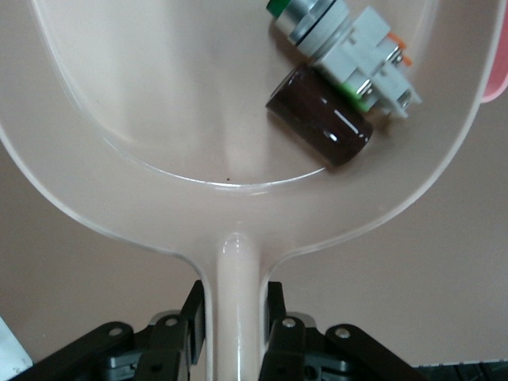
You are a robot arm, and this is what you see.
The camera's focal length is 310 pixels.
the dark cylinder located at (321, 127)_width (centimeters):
3.1
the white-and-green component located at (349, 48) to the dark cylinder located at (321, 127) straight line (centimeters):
4.3
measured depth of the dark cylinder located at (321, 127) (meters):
0.173
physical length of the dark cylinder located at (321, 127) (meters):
0.059
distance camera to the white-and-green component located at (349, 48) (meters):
0.162
